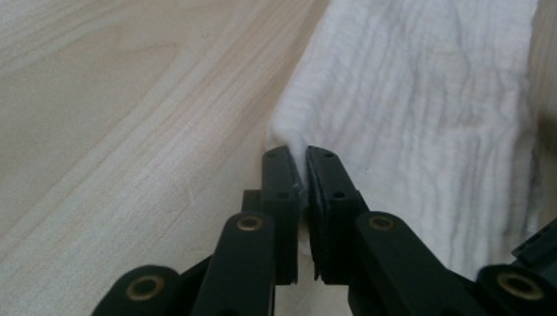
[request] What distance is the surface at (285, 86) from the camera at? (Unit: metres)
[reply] 0.140 metres
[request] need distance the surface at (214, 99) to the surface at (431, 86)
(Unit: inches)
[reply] 4.7 inches
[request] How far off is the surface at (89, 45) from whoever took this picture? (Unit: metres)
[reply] 0.119 metres
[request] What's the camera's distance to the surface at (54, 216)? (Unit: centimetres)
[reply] 9.4 centimetres
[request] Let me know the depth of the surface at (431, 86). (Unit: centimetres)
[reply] 17.4 centimetres
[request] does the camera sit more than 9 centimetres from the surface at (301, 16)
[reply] Yes
